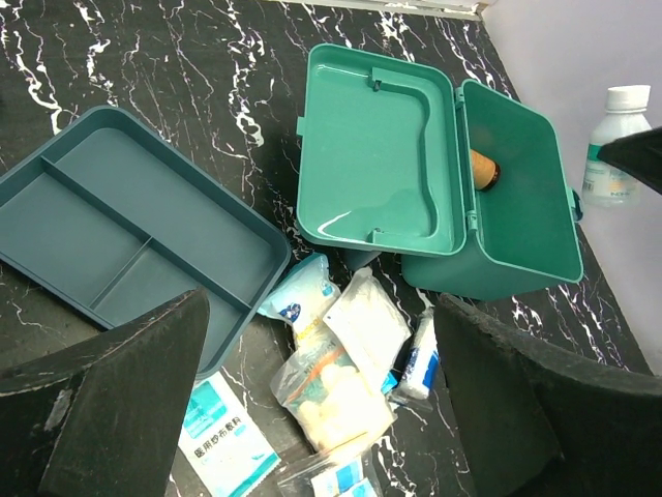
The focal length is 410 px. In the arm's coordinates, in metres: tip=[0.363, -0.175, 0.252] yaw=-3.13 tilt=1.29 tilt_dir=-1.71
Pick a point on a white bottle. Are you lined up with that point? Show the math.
White bottle: at (607, 186)
Where the gripper would land, going straight down: (190, 364)
Offset right in the picture ≈ 0.304 m
Offset up in the picture ≈ 0.150 m
Picture right, in the arm's axes = (cos(yaw), sin(yaw)) = (cos(-3.13), sin(-3.13)) = (-1.000, -0.012)
Picture up, in the arm's axes = (-sin(yaw), cos(yaw)) = (0.012, -1.000)
Move = offset right · picture right + offset up · picture up = 0.304 · (-1.000, -0.012) + 0.150 · (0.012, -1.000) = (-0.302, -0.154) m
Target = tip + move = (0.363, -0.175) + (-0.302, -0.154) = (0.061, -0.329) m
Distance to move = √((-0.302)² + (-0.154)²) = 0.339 m
Lined up (within 0.02 m)? 0.339 ≥ 0.02, so no
